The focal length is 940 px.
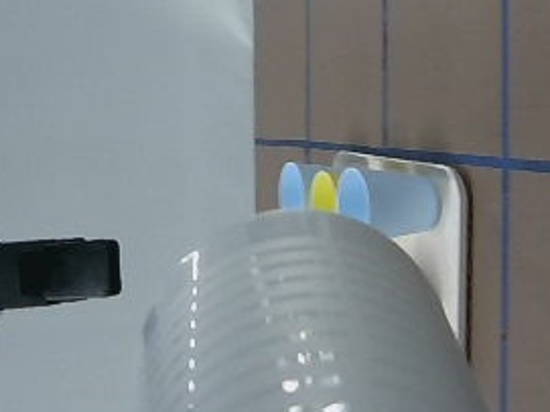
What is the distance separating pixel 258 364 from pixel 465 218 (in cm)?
78.7

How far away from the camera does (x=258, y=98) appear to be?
4.863ft

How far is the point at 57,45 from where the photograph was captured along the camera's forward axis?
201.2cm

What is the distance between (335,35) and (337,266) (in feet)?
3.45

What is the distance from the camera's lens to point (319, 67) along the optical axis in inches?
48.85

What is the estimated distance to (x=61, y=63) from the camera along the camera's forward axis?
2.02 metres

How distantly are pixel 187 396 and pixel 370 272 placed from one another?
0.135 feet

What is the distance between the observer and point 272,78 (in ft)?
4.65

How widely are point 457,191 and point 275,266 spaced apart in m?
0.76

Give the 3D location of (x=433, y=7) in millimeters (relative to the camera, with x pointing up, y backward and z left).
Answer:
(202, -951, -160)

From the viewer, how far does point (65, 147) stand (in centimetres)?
204.4

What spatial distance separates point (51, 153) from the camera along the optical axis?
6.676 feet

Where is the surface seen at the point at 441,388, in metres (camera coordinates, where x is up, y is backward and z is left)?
(-0.026, -0.138, -0.024)

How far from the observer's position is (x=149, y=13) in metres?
2.07

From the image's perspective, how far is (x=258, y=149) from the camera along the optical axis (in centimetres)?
149.5

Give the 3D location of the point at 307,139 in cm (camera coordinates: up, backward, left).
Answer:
(9.3, -129.9, -4.5)
